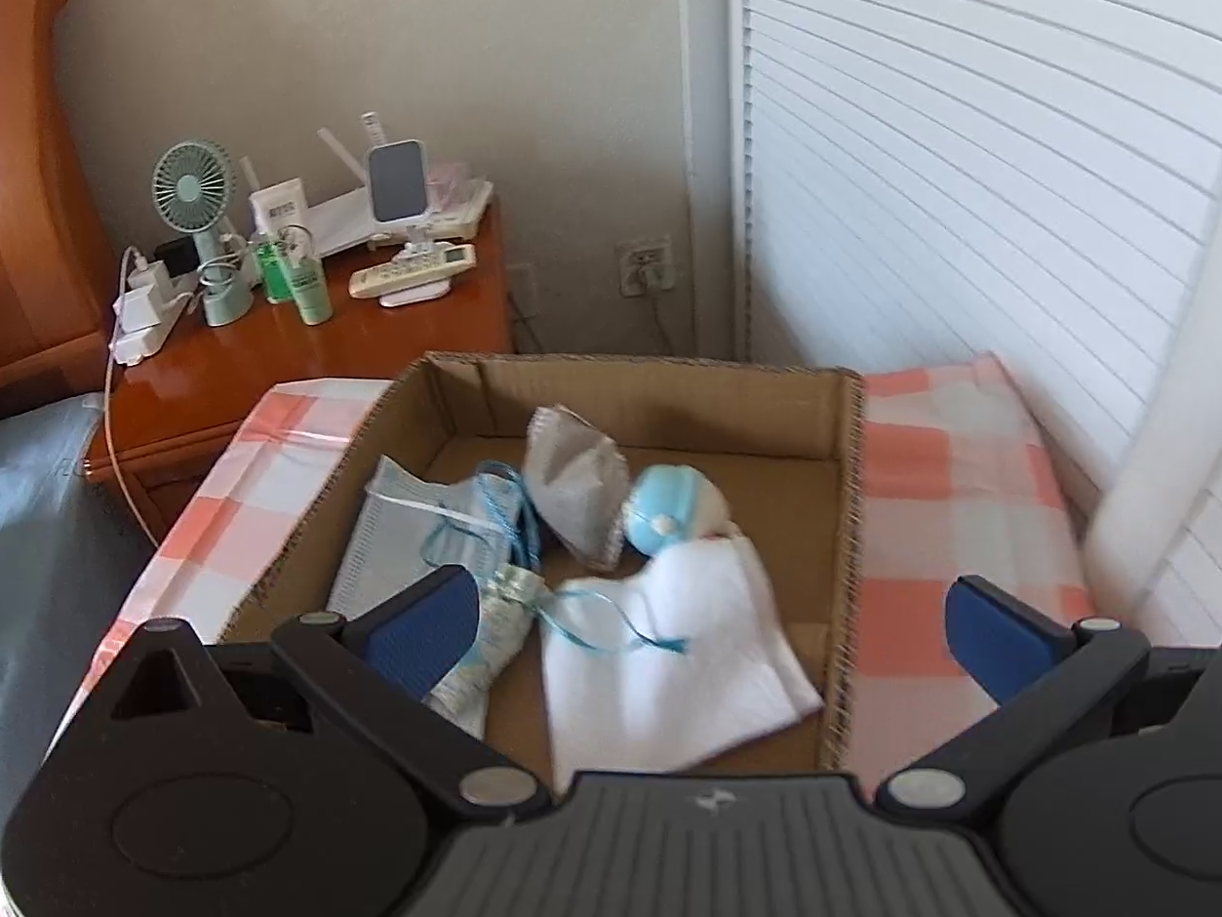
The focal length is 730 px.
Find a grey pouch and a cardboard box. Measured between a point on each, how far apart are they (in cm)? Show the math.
Grey pouch: pixel (573, 468), depth ≈ 34.0 cm
Cardboard box: pixel (774, 437), depth ≈ 40.3 cm
Difference across the image ≈ 10.0 cm
Depth difference = 40.3 - 34.0 = 6.3 cm
Total distance = sqrt(difference across the image^2 + depth difference^2) = sqrt(10.0^2 + 6.3^2) = 11.8 cm
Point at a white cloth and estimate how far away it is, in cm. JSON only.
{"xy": [650, 710], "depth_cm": 27.9}
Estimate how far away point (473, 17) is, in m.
0.777
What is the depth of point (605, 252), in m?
1.048
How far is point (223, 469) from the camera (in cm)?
43.4
